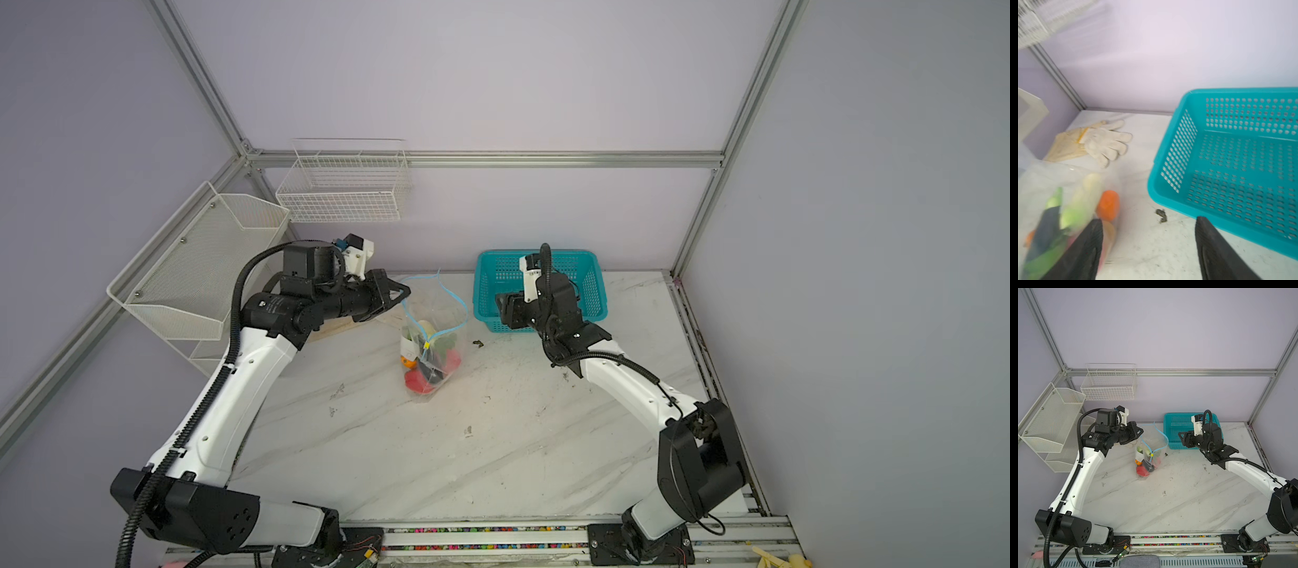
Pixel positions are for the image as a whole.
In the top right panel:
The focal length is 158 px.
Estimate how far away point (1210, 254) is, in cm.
7.4
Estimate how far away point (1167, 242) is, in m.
0.304
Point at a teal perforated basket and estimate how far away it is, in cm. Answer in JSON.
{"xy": [1265, 157], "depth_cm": 33.0}
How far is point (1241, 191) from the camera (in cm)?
31.1
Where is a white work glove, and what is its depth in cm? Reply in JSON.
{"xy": [1105, 143], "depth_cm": 52.6}
